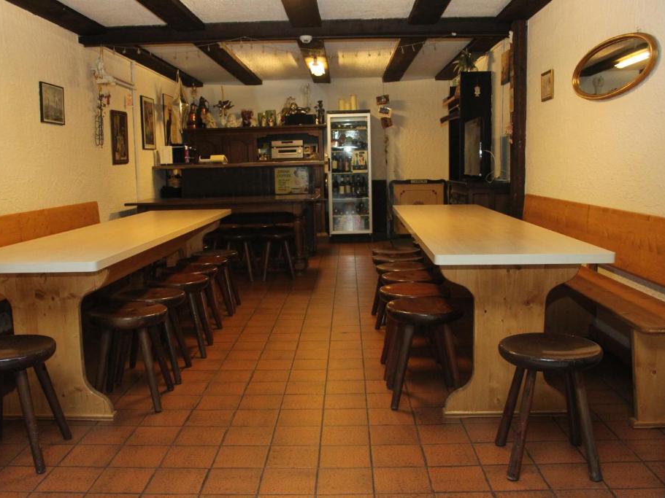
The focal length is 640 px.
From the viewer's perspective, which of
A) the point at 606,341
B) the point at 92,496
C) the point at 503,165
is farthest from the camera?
the point at 503,165

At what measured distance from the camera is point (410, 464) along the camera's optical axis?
2705 mm

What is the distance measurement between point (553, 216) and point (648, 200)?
4.74ft

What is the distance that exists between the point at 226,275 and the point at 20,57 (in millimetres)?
2477

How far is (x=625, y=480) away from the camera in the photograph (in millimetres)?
2549

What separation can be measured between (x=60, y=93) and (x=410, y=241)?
5507 millimetres

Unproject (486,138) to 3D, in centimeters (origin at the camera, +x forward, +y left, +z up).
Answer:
(736, -177, 127)

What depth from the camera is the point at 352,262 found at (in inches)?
316

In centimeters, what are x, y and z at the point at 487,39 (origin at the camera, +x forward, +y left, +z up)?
(694, -169, 228)

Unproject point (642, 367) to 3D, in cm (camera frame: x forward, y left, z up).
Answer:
(304, -147, -56)

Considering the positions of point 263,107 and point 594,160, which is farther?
point 263,107

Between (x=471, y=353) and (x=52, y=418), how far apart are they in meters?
2.57

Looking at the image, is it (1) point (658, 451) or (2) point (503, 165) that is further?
(2) point (503, 165)

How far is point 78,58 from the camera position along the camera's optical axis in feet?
20.7

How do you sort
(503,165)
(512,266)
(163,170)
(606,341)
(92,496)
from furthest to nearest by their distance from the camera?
(163,170) → (503,165) → (606,341) → (512,266) → (92,496)

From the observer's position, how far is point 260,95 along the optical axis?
410 inches

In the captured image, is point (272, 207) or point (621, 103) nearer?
point (621, 103)

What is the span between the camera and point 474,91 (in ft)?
25.1

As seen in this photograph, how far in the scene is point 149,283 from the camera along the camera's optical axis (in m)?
4.35

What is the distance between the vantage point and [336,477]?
8.55 ft

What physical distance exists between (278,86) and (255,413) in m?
7.90

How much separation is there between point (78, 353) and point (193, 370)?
95cm

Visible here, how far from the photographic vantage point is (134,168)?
7.84 meters
